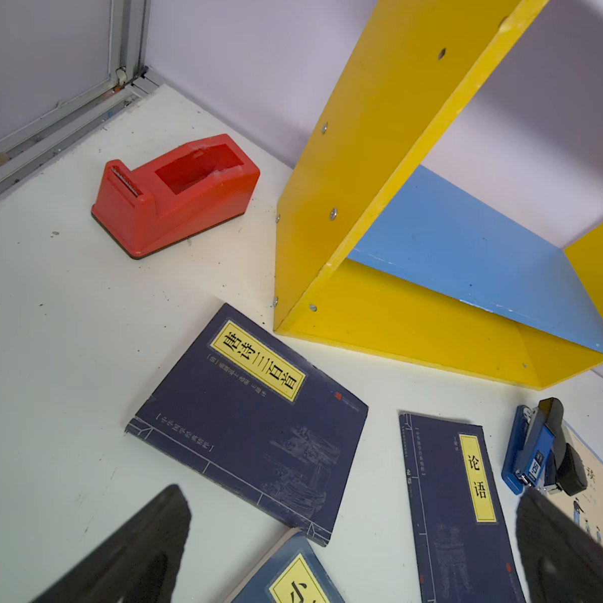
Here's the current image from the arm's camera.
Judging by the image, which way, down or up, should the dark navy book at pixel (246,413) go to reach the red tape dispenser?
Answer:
up
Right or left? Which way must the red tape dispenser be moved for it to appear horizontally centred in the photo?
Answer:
right
